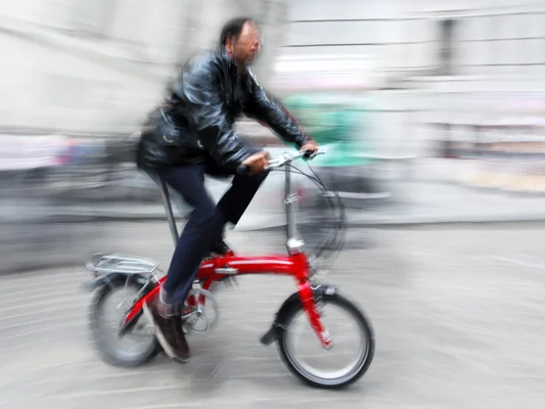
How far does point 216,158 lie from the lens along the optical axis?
11.0 ft

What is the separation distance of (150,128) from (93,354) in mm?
1363

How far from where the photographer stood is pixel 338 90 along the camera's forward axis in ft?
31.0

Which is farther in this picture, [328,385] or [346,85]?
[346,85]

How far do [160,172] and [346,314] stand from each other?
114 cm

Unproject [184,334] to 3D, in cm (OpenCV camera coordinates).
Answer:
(-45, 66, 369)

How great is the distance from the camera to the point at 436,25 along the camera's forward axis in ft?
41.1

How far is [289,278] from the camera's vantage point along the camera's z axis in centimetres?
559

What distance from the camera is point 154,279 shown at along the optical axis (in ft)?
12.6

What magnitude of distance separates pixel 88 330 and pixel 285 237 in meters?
1.57

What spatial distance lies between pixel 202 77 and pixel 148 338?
4.84 ft

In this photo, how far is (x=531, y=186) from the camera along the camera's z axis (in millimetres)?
9873

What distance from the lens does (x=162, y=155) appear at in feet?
11.5

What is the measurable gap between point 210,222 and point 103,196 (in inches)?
162

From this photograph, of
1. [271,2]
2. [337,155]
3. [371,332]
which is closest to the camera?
[371,332]

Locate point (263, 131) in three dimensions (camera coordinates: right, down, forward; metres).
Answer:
(-0.10, -0.82, 8.23)

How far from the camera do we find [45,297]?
17.1 feet

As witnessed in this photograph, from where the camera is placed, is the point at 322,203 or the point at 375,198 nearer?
the point at 322,203

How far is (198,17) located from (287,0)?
7.34ft

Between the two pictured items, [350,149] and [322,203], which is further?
[350,149]

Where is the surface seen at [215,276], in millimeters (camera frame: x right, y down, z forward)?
(-291, 367, 3705)

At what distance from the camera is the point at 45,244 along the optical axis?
19.5ft

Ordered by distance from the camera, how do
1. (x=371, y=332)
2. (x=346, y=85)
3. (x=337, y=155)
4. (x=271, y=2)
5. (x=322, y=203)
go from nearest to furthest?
(x=371, y=332), (x=322, y=203), (x=337, y=155), (x=346, y=85), (x=271, y=2)
